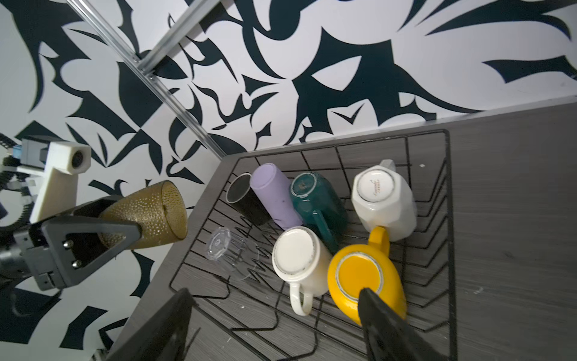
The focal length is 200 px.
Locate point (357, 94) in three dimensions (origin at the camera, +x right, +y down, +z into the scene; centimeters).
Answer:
(20.0, -20.2, 49.4)

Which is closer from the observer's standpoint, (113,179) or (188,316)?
(188,316)

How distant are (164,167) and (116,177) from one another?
0.500 feet

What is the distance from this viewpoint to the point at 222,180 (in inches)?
30.83

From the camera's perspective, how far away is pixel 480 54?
1.172 feet

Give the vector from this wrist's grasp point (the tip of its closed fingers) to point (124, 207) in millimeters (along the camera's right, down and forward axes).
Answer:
(-172, -24, 138)

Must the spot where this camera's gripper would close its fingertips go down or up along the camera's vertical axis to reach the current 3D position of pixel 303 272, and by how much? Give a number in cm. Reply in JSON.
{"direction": "down", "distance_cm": 7.0}

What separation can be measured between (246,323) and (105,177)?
59.6cm

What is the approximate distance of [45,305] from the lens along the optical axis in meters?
0.523

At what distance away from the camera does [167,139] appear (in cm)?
77.8

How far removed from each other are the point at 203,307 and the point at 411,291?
17.17 inches

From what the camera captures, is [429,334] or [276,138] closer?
[429,334]

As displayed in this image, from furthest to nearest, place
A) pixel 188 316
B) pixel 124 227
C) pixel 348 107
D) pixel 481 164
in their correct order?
1. pixel 348 107
2. pixel 481 164
3. pixel 124 227
4. pixel 188 316

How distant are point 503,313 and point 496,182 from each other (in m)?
0.183

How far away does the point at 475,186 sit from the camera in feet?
1.080

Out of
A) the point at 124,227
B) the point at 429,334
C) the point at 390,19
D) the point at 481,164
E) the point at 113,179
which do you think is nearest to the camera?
the point at 124,227

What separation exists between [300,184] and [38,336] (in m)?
0.773

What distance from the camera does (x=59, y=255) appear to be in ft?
0.645

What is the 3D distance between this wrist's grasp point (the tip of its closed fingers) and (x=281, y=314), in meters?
0.334

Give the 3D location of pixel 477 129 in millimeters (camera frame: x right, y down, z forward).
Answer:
(381, -93, 380)

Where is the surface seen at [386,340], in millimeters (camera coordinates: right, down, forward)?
(40, 53, 72)

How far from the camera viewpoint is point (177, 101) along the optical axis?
78.2 cm

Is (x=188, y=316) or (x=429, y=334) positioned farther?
(x=429, y=334)

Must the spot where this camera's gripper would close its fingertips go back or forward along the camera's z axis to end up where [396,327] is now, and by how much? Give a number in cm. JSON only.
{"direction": "back", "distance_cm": 2.6}

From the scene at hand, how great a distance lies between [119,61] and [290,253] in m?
0.801

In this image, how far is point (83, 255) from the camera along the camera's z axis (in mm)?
211

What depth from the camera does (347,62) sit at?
45.0cm
